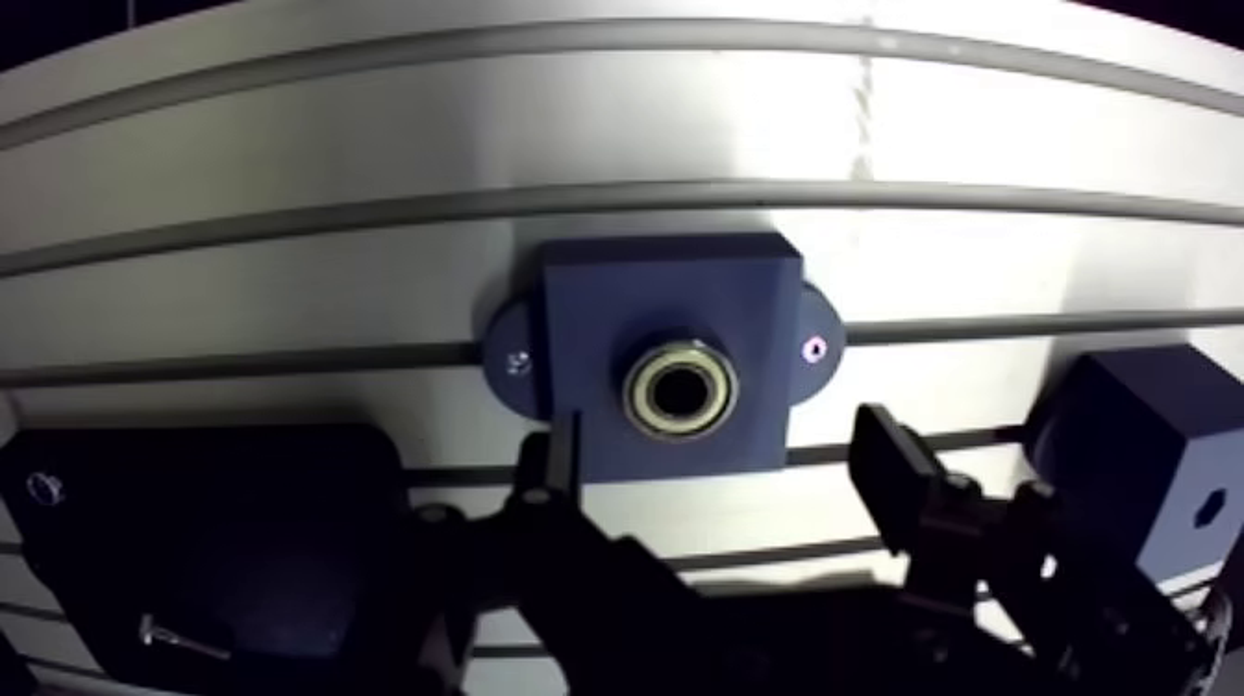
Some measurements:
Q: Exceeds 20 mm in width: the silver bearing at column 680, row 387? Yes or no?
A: Yes
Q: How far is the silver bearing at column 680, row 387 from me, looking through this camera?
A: Approximately 20.9 cm
